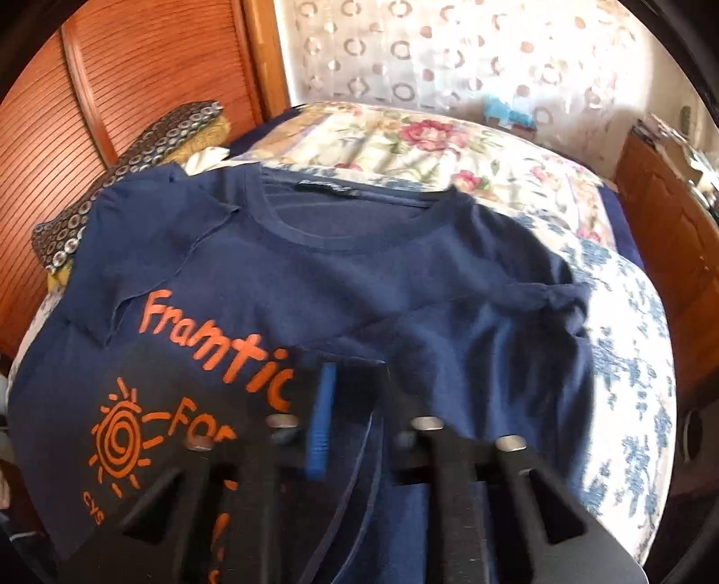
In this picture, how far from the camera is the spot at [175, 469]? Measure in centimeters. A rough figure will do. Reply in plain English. From the lens, the spot at [175, 469] is about 5 centimeters away.
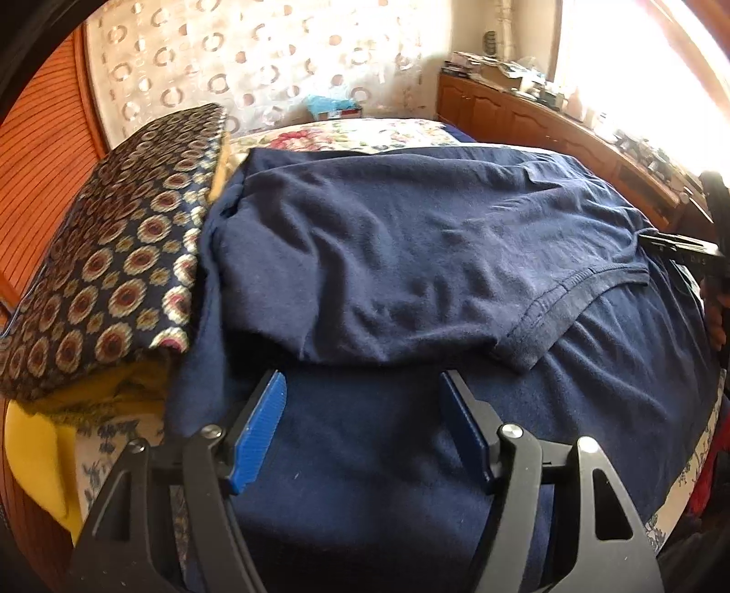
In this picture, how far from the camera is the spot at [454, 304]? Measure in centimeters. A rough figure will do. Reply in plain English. From the lens, the spot at [454, 304] is about 14 centimeters away.
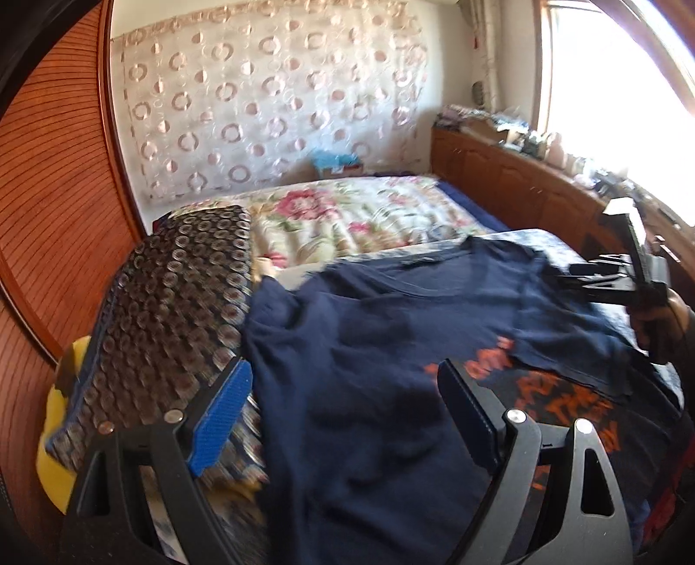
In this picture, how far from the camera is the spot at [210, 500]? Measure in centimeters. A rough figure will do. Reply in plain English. From the lens, the spot at [210, 500] is about 13 centimeters away.
